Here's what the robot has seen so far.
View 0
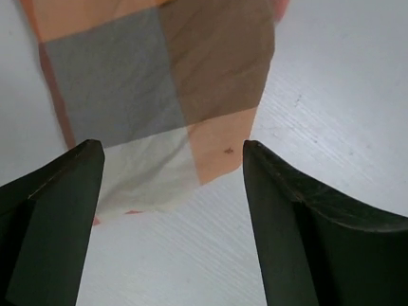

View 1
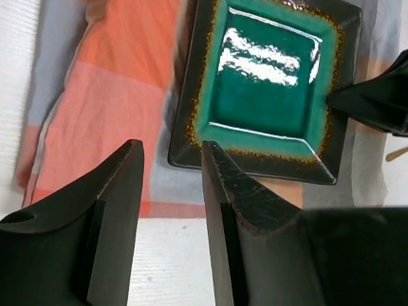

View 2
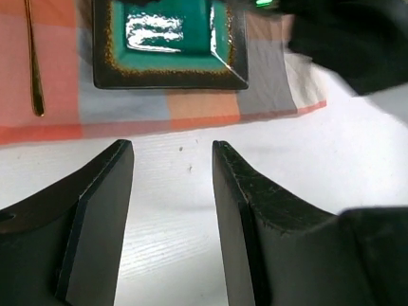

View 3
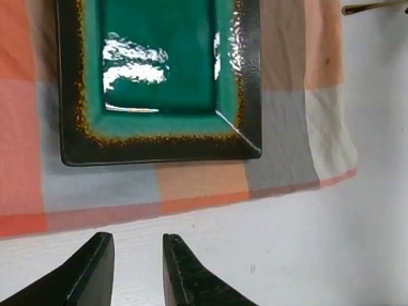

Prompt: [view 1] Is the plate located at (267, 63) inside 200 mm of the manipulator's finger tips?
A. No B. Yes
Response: A.

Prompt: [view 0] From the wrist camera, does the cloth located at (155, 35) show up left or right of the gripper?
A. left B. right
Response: A.

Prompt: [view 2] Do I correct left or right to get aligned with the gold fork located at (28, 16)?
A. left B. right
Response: A.

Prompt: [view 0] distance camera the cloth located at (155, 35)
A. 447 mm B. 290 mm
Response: B.

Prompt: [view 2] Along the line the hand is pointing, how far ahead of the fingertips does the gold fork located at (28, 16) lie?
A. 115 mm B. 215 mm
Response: B.

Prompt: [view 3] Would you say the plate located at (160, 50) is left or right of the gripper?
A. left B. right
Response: B.

